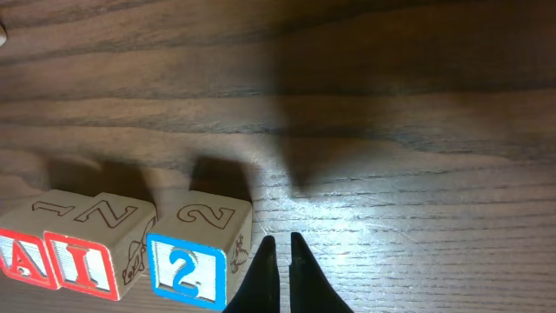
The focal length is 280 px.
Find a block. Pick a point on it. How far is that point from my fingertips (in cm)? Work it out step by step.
Where the fingertips would meet: pixel (274, 258), depth ≈ 9.5 cm
Block: pixel (200, 239), depth ≈ 9.4 cm
Ahead = object depth - fingertip depth = 9.4 - 9.5 = -0.1 cm
Right of the fingertips ≈ -2.5 cm
Down from the fingertips ≈ -0.7 cm
Total distance = sqrt(ahead^2 + right^2 + down^2) = sqrt((-0.1)^2 + (-2.5)^2 + (-0.7)^2) = 2.6 cm
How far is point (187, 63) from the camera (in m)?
0.101
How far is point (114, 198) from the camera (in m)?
0.130
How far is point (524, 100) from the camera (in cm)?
8.2
